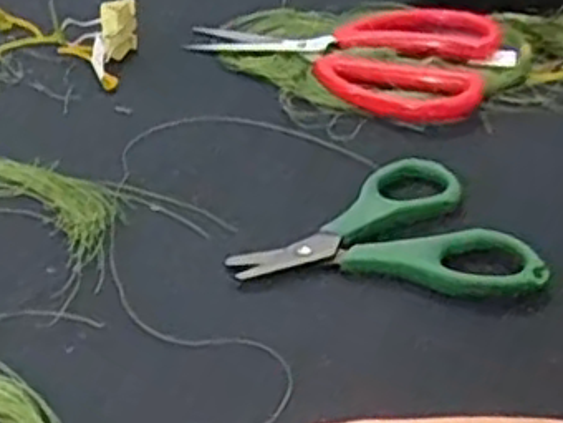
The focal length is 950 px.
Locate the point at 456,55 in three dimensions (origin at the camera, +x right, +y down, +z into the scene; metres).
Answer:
(0.078, -0.071, 0.450)

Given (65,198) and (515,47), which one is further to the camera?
(515,47)

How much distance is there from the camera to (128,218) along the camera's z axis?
34.9 cm

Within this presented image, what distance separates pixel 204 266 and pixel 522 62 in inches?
8.09

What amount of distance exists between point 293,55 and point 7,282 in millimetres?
198

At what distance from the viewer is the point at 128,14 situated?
0.450m

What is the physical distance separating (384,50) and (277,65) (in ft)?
0.163

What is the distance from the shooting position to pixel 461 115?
16.07 inches

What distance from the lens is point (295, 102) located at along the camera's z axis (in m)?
0.418

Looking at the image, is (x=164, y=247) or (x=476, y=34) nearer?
(x=164, y=247)

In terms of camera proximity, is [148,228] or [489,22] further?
[489,22]

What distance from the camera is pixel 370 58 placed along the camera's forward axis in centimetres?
44.2

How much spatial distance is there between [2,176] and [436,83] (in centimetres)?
19.2

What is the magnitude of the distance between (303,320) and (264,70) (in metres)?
0.170

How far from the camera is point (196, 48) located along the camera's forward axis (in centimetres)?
46.9

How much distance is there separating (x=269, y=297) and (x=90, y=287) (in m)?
0.060

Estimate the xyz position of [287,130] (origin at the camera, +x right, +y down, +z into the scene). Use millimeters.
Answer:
(2, -35, 408)

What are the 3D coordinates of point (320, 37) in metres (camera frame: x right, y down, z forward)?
(0.018, -0.084, 0.465)

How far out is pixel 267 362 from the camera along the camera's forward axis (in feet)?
0.957

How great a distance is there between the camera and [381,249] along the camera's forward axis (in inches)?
12.98

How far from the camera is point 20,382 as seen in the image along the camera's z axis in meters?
0.273
